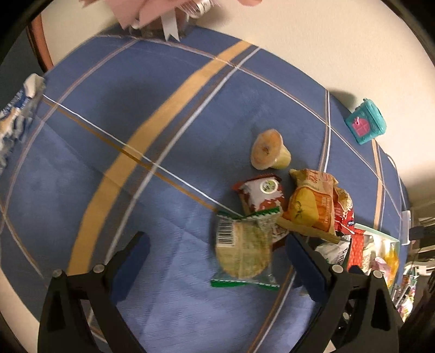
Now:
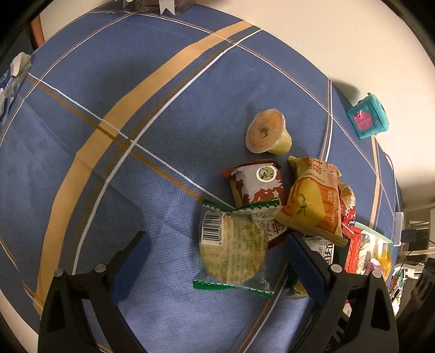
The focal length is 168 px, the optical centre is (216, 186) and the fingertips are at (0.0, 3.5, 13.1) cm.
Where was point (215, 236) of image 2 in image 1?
[228, 240]
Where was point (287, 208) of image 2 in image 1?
[286, 214]
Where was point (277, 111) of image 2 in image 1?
[276, 131]
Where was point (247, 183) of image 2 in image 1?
[253, 195]
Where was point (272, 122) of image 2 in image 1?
[272, 141]
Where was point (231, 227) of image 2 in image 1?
[241, 231]
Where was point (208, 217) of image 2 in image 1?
[222, 225]
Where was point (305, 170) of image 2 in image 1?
[303, 180]
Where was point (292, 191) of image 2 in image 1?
[291, 199]
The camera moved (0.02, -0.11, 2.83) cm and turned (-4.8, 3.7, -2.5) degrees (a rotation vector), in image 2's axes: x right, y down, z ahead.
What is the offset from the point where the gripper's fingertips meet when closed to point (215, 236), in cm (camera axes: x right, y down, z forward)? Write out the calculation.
Same point in image 1: (228, 240)
Lens distortion: too large to triangulate
Depth ≈ 11.8 cm
Right of the camera = (x - centre x) · depth / focal length = (215 - 216) · 11.8 / 168 = -0.1 cm
Down from the camera = (y - centre y) · depth / focal length = (236 - 186) · 11.8 / 168 = 3.5 cm
From the fingertips = (right, down, depth) - fingertips = (-0.1, 3.5, 11.8) - (0.0, 3.5, 13.1) = (-0.1, 0.0, -1.3) cm
Would closing now pinch that exact spot? yes
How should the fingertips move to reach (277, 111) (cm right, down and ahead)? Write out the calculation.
Same point in image 1: (276, 131)
Lens distortion: too large to triangulate
Depth ≈ 13.8 cm
Right of the camera ≈ 5.7 cm
Down from the camera ≈ -7.0 cm
From the fingertips = (right, down, depth) - fingertips = (5.7, -7.0, 13.8) - (0.0, 3.5, 13.1) = (5.7, -10.5, 0.7) cm
Would closing now pinch that exact spot? no
